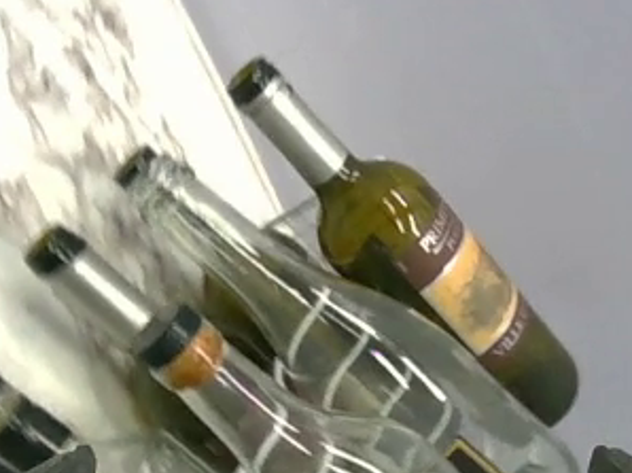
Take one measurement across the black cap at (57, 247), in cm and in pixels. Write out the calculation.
True size ≈ 2.7 cm
Endpoints: (32, 270), (73, 234)
Size in the image = √((73 - 32)² + (270 - 234)²) = 55 px
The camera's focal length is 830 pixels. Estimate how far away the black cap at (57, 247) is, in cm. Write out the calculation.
Distance from the camera = focal length · true size / size in the image = 830 · 2.7 / 55 = 40.7 cm
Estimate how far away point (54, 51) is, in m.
0.529
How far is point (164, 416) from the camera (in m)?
0.456
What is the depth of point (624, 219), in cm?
56.0
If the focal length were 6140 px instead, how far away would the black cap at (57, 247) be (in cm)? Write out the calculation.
Distance from the camera = focal length · true size / size in the image = 6140 · 2.7 / 55 = 301.4 cm
